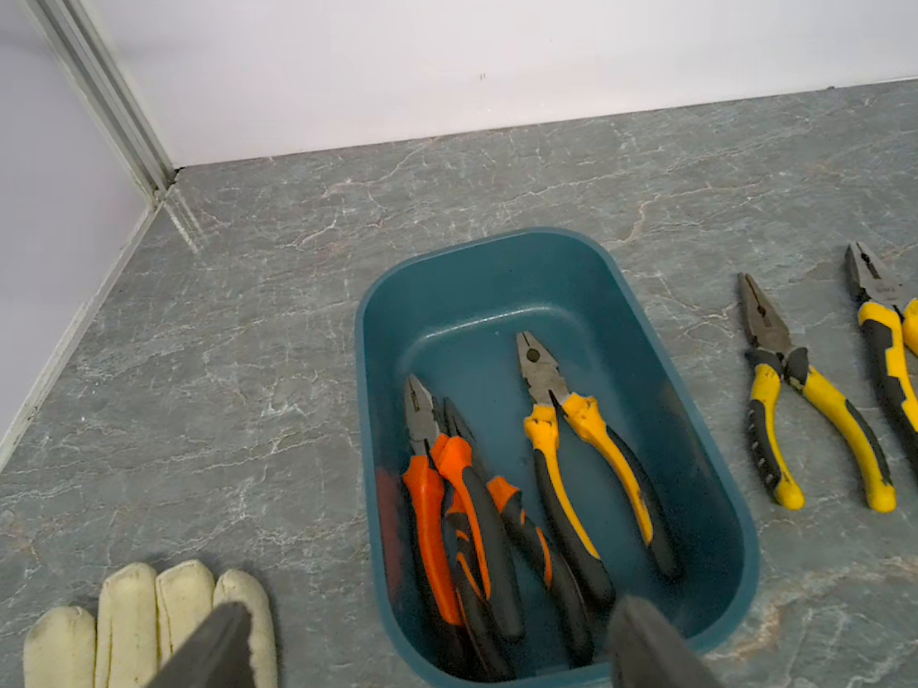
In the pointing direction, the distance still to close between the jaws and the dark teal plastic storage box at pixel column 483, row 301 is 12.0 inches.
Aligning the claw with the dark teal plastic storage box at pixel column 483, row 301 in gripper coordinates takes 1.9 inches right and 3.4 inches down.
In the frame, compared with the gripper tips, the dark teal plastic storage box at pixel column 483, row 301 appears higher.
